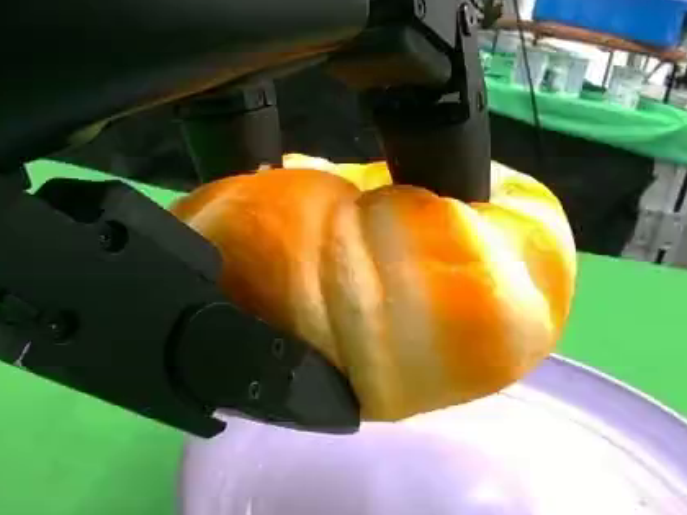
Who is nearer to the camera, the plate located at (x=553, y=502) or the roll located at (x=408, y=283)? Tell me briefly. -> The roll is in front.
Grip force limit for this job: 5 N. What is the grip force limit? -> 5 N
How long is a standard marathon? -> A standard marathon is about 42.2 kilometres long.
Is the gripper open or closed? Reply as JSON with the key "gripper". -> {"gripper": "closed"}
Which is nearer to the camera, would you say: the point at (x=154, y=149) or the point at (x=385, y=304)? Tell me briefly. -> The nearer one is the point at (x=385, y=304).
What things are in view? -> Gripper, bread, plate, green tables, clear containers
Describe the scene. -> A black robotic gripper holds a golden-brown bread roll above a pale purple plate. The plate is on a bright green surface. Another green-covered table with clear containers is in the background.
